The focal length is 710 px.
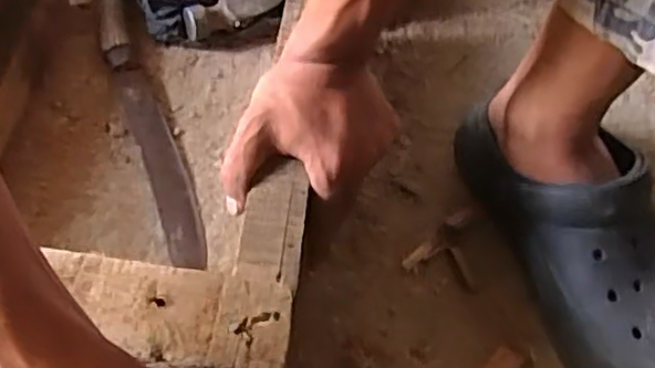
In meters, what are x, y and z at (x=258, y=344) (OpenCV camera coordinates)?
(-0.036, 0.083, 0.366)

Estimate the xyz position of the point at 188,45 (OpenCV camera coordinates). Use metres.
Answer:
(-0.134, -0.133, 0.680)

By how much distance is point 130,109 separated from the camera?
61.9 cm

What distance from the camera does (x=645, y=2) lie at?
36.2 centimetres

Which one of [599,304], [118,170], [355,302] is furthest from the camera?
[118,170]

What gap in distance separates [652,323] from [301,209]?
0.238 m

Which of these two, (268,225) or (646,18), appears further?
(268,225)

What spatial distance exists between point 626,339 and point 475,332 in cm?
10.3

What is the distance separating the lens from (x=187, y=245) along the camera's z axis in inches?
21.96

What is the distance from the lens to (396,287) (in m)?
0.556

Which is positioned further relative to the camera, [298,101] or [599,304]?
[599,304]

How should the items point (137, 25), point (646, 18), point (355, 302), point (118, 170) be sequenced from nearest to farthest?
point (646, 18), point (355, 302), point (118, 170), point (137, 25)

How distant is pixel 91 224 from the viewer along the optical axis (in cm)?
56.2

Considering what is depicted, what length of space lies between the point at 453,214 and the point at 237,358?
28.0 cm

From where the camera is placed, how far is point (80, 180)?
1.928 ft

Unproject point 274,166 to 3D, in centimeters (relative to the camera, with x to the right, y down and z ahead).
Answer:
(-3.4, -1.1, 45.1)

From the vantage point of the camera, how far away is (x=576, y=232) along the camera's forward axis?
0.501m

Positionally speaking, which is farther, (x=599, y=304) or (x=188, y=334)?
(x=599, y=304)

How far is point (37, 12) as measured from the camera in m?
0.616

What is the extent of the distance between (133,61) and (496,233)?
355 mm

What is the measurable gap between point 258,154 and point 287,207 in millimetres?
40

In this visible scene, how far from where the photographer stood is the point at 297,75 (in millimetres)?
448

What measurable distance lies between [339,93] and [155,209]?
20.7 cm
